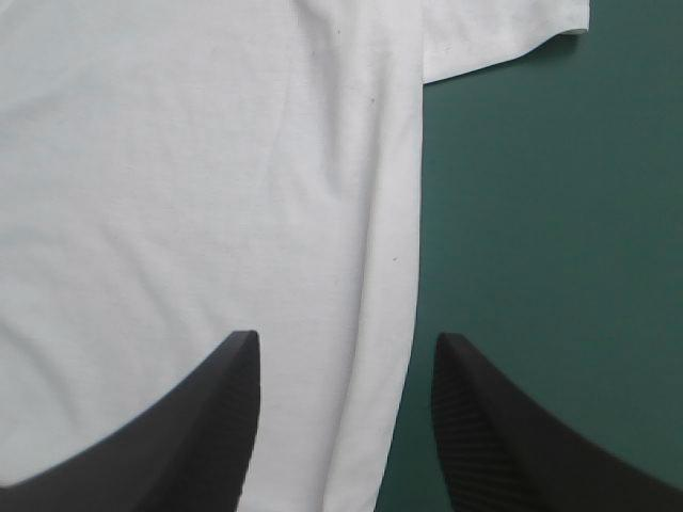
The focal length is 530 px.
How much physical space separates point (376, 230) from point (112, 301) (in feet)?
0.573

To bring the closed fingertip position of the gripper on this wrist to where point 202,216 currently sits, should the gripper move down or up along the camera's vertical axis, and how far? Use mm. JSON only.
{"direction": "up", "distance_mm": 42}

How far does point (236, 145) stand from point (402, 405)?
20.2cm

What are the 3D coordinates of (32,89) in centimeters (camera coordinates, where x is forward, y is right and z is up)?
(38.9, -22.5, 10.4)

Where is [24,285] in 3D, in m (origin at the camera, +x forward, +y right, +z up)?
(0.348, -0.207, -0.035)

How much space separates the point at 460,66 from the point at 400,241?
0.438ft

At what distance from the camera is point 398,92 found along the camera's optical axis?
0.366 m

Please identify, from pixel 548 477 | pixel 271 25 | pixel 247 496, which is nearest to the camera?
pixel 548 477

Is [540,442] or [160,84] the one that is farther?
[160,84]

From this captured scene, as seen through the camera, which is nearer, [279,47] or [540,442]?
[540,442]

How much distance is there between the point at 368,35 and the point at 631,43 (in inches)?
6.97

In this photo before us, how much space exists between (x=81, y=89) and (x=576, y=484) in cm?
40.9

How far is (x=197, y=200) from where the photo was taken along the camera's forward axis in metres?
0.355

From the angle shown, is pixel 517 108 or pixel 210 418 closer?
pixel 210 418

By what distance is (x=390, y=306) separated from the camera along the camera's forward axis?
1.075 feet

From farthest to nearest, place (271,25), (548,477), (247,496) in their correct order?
(271,25), (247,496), (548,477)

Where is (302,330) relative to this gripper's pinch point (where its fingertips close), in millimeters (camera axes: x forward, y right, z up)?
(195, -24, -27)

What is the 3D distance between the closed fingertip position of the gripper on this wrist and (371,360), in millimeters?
195

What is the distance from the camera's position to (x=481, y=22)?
14.69 inches

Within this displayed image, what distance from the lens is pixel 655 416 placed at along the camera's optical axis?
0.301 meters

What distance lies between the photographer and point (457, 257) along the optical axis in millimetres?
334

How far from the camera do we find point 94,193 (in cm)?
36.2

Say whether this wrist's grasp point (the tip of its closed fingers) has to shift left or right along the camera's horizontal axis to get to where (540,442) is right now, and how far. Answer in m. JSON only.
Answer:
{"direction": "right", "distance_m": 0.028}

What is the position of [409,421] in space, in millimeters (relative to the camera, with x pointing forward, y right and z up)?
(314, 41, -113)

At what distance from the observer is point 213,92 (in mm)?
377

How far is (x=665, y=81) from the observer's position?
0.348 metres

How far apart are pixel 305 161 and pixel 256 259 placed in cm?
7.5
